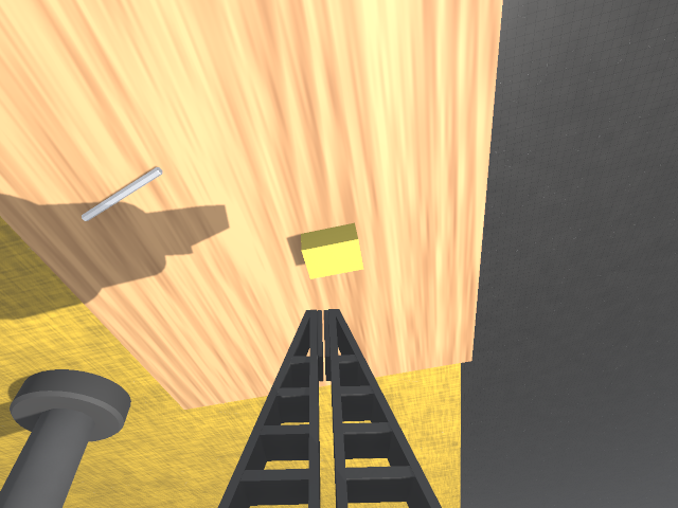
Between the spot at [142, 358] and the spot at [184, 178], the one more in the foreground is the spot at [184, 178].
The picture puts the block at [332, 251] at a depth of 221 millimetres.
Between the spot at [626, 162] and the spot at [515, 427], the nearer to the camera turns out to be the spot at [626, 162].
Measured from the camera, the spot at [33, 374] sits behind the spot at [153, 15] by 151 millimetres.
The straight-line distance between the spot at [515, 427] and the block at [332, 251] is 2352 millimetres.
